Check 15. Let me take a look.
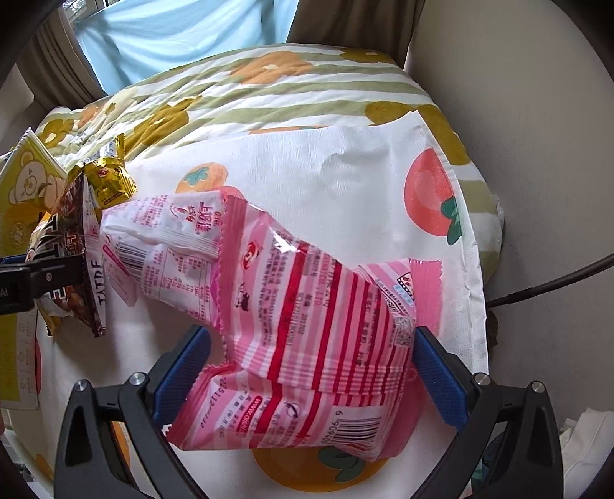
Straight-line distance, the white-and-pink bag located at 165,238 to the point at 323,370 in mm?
~99 mm
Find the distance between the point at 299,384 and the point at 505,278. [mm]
~691 mm
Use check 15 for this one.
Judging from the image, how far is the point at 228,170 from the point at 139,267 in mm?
~112 mm
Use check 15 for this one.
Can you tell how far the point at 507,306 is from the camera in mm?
~467 mm
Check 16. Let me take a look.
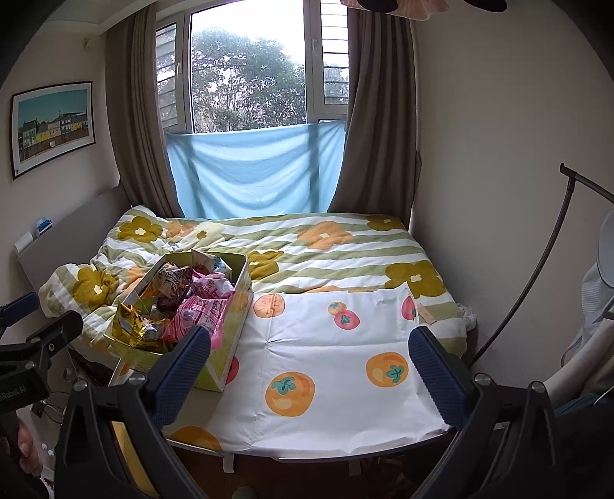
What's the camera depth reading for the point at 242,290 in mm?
~500 mm
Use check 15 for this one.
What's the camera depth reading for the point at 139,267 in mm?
~102 mm
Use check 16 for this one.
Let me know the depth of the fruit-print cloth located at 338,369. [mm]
~425 mm
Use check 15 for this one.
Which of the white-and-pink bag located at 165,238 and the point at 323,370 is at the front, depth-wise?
The point at 323,370
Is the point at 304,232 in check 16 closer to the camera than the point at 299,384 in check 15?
No
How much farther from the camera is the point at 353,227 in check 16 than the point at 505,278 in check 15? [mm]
843 mm
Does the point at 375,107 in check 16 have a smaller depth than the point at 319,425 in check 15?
No
